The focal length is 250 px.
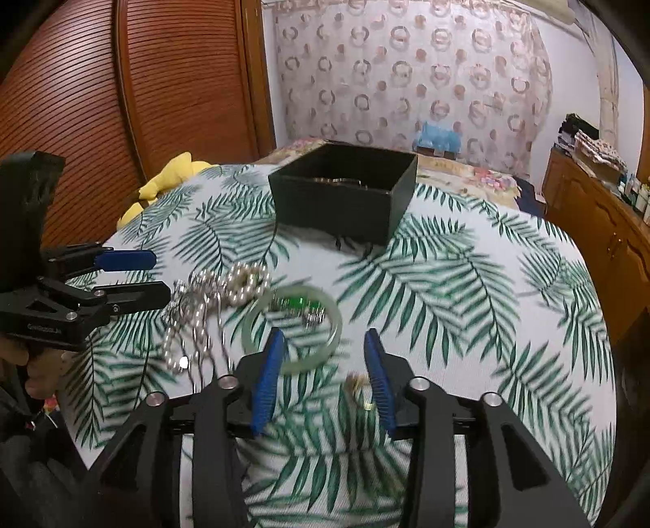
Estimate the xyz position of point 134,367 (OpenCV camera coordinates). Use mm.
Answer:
(-156, 77, 151)

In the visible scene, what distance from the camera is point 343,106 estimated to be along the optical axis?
178.0 cm

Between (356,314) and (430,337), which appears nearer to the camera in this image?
(430,337)

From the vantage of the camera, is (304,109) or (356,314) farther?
(304,109)

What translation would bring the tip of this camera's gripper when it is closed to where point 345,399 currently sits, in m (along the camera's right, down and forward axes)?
(0.011, 0.038, 0.006)

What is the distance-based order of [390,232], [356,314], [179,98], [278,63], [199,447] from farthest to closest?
[278,63] → [179,98] → [390,232] → [356,314] → [199,447]

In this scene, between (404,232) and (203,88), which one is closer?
(404,232)

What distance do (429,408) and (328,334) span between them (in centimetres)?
10.9

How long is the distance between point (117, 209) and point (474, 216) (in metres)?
1.102

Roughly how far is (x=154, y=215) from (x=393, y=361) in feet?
1.381

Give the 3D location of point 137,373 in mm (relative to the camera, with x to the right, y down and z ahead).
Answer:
(-150, 80, 147)

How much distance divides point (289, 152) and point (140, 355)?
1341 mm

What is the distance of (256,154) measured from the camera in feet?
4.409

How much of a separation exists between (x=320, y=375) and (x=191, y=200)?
13.67 inches

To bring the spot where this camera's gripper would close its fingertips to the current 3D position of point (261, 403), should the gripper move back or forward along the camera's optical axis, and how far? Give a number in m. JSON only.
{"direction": "back", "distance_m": 0.055}

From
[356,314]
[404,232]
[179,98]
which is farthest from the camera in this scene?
[179,98]

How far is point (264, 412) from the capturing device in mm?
75

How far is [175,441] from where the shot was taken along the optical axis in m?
0.058

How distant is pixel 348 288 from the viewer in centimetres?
19.7

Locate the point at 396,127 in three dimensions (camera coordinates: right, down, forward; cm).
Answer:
(59.4, -120.0, 174.4)

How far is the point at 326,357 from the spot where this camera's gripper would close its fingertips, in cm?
3.2

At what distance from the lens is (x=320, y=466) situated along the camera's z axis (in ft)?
0.349

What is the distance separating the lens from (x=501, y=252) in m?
0.212

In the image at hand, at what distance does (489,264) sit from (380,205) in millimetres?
122

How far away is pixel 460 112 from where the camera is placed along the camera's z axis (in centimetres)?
142.3

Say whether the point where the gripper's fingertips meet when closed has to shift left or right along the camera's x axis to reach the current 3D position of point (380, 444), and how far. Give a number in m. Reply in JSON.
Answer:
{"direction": "right", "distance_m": 0.030}

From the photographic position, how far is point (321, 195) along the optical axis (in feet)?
0.728
